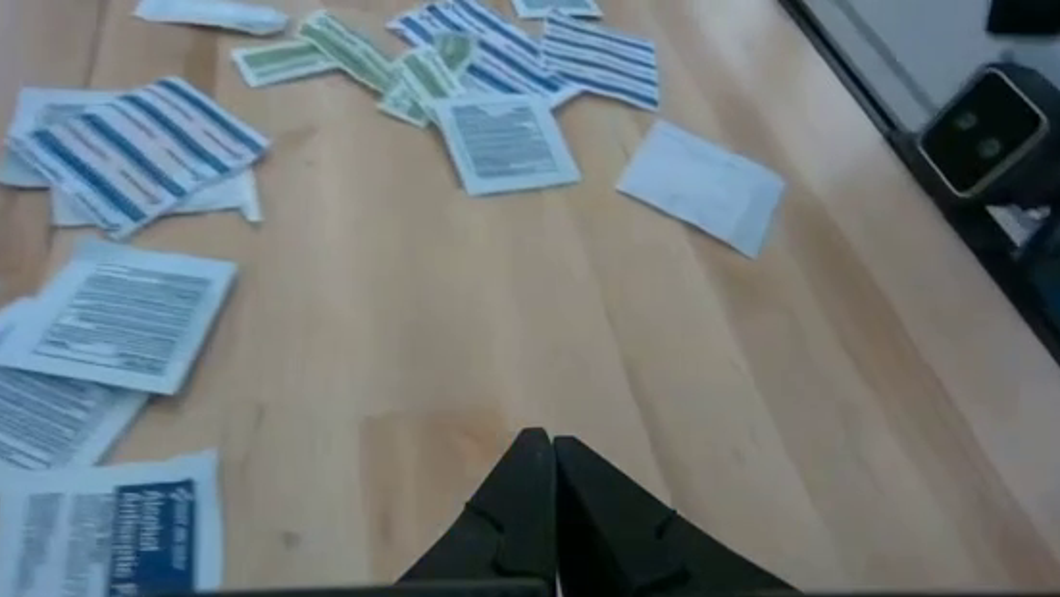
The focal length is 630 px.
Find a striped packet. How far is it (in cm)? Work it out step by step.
Pixel: (597, 56)
Edges: (544, 42), (659, 79)
Apparent size = sqrt((659 - 544)^2 + (79 - 42)^2) = 121 px
Real size ≈ 5.9 cm
Distance = focal length * real size / apparent size = 630 * 5.9 / 121 = 30.7 cm
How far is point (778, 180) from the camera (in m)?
0.277
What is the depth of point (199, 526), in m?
0.152
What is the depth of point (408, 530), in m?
0.161
